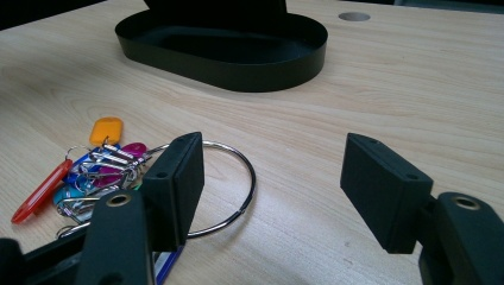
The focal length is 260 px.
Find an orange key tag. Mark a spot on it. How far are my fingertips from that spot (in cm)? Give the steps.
Where the fingertips would meet: pixel (272, 157), depth ≈ 11.2 cm
Orange key tag: pixel (107, 128), depth ≈ 21.4 cm
Forward = object depth - fingertip depth = 21.4 - 11.2 = 10.2 cm
Right of the fingertips ≈ -12.8 cm
Down from the fingertips ≈ -1.8 cm
Total distance = √(forward² + right² + down²) = √(10.2² + (-12.8)² + (-1.8)²) = 16.5 cm
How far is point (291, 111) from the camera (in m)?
0.231
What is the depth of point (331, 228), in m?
0.146
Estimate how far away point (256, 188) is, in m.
0.170
